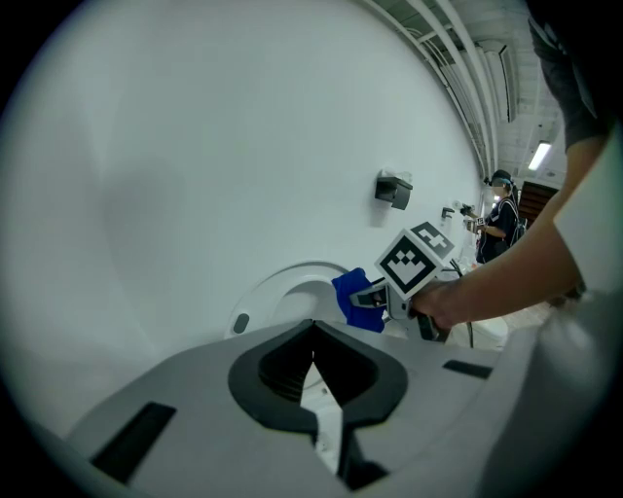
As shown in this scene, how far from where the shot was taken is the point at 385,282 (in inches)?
8.14

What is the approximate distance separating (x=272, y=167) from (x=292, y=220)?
0.607 ft

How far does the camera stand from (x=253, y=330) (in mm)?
239

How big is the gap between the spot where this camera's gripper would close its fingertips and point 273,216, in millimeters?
414

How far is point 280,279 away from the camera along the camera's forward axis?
0.258 m

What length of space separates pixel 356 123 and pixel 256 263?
68.1 cm

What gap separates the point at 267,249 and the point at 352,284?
0.318 metres

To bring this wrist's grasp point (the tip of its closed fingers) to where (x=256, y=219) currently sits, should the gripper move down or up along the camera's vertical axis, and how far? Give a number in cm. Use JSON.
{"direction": "up", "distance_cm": 14.6}

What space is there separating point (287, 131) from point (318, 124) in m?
0.124

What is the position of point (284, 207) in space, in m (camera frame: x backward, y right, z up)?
(-0.475, -0.090, 0.136)

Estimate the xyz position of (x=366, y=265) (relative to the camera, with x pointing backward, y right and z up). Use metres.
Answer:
(-0.755, 0.292, -0.089)

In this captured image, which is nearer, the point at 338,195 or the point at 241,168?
the point at 241,168

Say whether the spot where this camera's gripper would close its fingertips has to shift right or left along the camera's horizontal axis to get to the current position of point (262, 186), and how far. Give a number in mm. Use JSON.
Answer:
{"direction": "left", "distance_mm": 161}

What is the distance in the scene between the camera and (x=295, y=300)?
0.914 feet

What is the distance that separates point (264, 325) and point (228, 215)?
0.332 meters

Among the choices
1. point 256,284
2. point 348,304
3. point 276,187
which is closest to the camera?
point 256,284

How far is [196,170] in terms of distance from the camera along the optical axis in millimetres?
323

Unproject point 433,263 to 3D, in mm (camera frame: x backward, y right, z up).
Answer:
(-131, 131, -16)

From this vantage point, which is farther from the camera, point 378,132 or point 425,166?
point 425,166

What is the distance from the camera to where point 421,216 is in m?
0.904

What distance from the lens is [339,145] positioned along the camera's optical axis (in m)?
0.485

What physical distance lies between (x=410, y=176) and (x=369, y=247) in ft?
1.270

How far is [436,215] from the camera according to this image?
1036 millimetres

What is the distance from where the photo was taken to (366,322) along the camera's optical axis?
10.75 inches

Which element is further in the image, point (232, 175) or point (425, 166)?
point (425, 166)

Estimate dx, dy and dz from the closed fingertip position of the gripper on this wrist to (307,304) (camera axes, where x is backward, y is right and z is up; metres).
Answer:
(-0.184, -0.018, -0.064)

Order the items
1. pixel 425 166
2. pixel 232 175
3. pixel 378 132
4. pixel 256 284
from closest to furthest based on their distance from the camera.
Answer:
pixel 256 284
pixel 232 175
pixel 378 132
pixel 425 166
